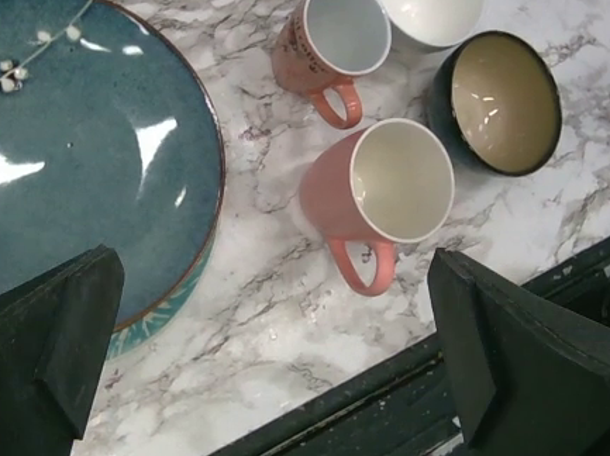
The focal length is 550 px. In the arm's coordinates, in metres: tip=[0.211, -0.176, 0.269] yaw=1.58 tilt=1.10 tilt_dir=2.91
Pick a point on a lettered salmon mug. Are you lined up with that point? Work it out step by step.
Lettered salmon mug: at (333, 41)
Going straight down, the gripper lands at: (144, 276)
Error right in the image ≈ 0.130 m
Error up in the image ≈ 0.174 m
Image right, in the arm's axes = (cos(yaw), sin(yaw)) = (cos(1.58), sin(1.58)) = (-0.009, 1.000)
Image up, in the arm's axes = (-sin(yaw), cos(yaw)) = (-1.000, -0.009)
Move = error right · image right + error up · image up = 0.130 · (-0.009, 1.000) + 0.174 · (-1.000, -0.009) = (-0.175, 0.128) m
Goal = tip + move = (0.211, -0.176) + (-0.175, 0.128) = (0.036, -0.048) m
Length of the move = √((-0.175)² + 0.128²) = 0.217 m
Lined up (within 0.02 m)? 0.217 ≥ 0.02, so no
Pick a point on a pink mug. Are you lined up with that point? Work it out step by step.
Pink mug: at (381, 189)
Going straight down, the gripper lands at: (144, 276)
Error right in the image ≈ 0.181 m
Error up in the image ≈ 0.068 m
Image right, in the arm's axes = (cos(yaw), sin(yaw)) = (cos(1.58), sin(1.58)) = (-0.009, 1.000)
Image up, in the arm's axes = (-sin(yaw), cos(yaw)) = (-1.000, -0.009)
Move = error right · image right + error up · image up = 0.181 · (-0.009, 1.000) + 0.068 · (-1.000, -0.009) = (-0.070, 0.180) m
Goal = tip + move = (0.211, -0.176) + (-0.070, 0.180) = (0.141, 0.004) m
Length of the move = √((-0.070)² + 0.180²) = 0.193 m
Lined up (within 0.02 m)? 0.193 ≥ 0.02, so no
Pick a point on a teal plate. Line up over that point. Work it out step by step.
Teal plate: at (27, 125)
Going straight down, the gripper lands at: (144, 276)
Error right in the image ≈ -0.072 m
Error up in the image ≈ 0.089 m
Image right, in the arm's axes = (cos(yaw), sin(yaw)) = (cos(1.58), sin(1.58)) = (-0.009, 1.000)
Image up, in the arm's axes = (-sin(yaw), cos(yaw)) = (-1.000, -0.009)
Move = error right · image right + error up · image up = -0.072 · (-0.009, 1.000) + 0.089 · (-1.000, -0.009) = (-0.088, -0.073) m
Goal = tip + move = (0.211, -0.176) + (-0.088, -0.073) = (0.123, -0.249) m
Length of the move = √((-0.088)² + (-0.073)²) = 0.114 m
Lined up to begin with (within 0.02 m)? 0.114 ≥ 0.02, so no
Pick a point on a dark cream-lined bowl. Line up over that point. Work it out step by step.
Dark cream-lined bowl: at (493, 109)
Going straight down, the gripper lands at: (144, 276)
Error right in the image ≈ 0.307 m
Error up in the image ≈ 0.152 m
Image right, in the arm's axes = (cos(yaw), sin(yaw)) = (cos(1.58), sin(1.58)) = (-0.009, 1.000)
Image up, in the arm's axes = (-sin(yaw), cos(yaw)) = (-1.000, -0.009)
Move = error right · image right + error up · image up = 0.307 · (-0.009, 1.000) + 0.152 · (-1.000, -0.009) = (-0.155, 0.306) m
Goal = tip + move = (0.211, -0.176) + (-0.155, 0.306) = (0.056, 0.130) m
Length of the move = √((-0.155)² + 0.306²) = 0.343 m
Lined up to begin with (within 0.02 m)? 0.343 ≥ 0.02, so no
